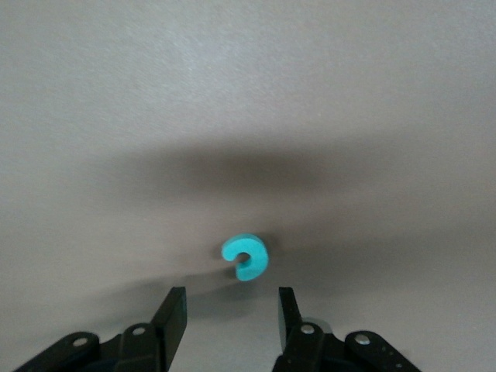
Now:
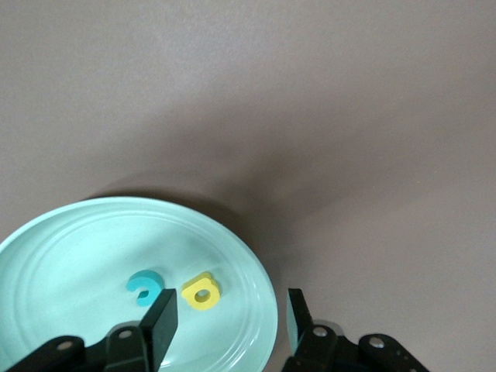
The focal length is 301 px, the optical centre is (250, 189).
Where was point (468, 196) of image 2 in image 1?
[234, 359]
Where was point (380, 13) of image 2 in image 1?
[125, 116]
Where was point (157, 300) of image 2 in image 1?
on the gripper
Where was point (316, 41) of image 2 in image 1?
[35, 127]
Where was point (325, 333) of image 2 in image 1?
on the gripper
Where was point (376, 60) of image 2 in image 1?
[115, 170]
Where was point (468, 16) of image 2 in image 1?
[242, 150]
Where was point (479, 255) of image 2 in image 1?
out of view
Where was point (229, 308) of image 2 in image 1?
out of view
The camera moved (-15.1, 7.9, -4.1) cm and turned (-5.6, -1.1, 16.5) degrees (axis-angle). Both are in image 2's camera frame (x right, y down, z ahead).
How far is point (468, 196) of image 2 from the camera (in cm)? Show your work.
In image 1: (234, 359)
Lens distortion: small
Without the rotation = (234, 359) rotated by (5.6, 1.1, -16.5) degrees = (283, 319)
Parallax in x = 283 - 468 = -185 px
Pixels from centre = 283 - 250 = 33 px
Depth = (focal length · move right - pixels from centre · move ahead) / parallax = (301 · (-15.1) - 33 · (-4.1)) / (-185) = (-4545.1 - (-135.3)) / (-185) = -4409.8 / (-185) = 23.8 cm
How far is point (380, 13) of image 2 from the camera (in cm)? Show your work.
In image 1: (125, 116)
Lens distortion: small
Without the rotation = (125, 116) rotated by (5.6, 1.1, -16.5) degrees = (109, 124)
Parallax in x = 109 - 380 = -271 px
Pixels from centre = 109 - 250 = -141 px
Depth = (focal length · move right - pixels from centre · move ahead) / parallax = (301 · (-15.1) - (-141) · (-4.1)) / (-271) = (-4545.1 - 578.1) / (-271) = -5123.2 / (-271) = 18.9 cm
